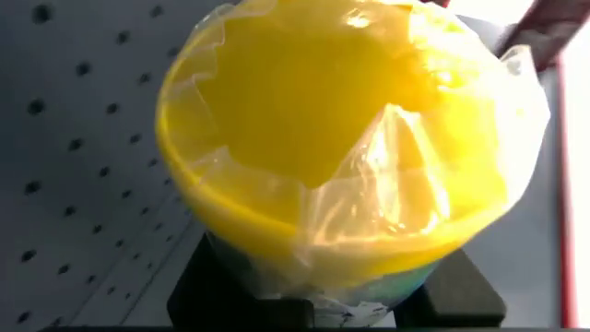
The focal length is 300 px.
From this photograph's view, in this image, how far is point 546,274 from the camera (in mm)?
225

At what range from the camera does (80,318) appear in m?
0.188

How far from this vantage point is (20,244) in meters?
0.141

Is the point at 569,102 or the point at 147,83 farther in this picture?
the point at 569,102

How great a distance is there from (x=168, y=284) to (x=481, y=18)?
49.9cm

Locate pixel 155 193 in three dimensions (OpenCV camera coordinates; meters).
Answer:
(-0.097, 0.015, 0.209)

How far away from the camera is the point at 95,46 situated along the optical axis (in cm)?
13.8

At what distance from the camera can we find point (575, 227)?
0.251 meters

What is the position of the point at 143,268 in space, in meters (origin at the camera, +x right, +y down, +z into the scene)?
(-0.113, 0.072, 0.224)

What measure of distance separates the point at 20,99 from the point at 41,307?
0.368 ft

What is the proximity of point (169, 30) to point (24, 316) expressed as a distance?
17.0cm

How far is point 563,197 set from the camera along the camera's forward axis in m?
0.263

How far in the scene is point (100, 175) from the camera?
16.7 cm

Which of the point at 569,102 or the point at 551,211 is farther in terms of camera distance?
the point at 569,102

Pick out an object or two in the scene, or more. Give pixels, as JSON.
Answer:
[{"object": "chip can", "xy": [341, 138]}]

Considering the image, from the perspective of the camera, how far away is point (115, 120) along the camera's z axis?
16.2cm

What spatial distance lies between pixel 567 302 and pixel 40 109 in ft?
1.106

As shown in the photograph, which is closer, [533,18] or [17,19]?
[17,19]
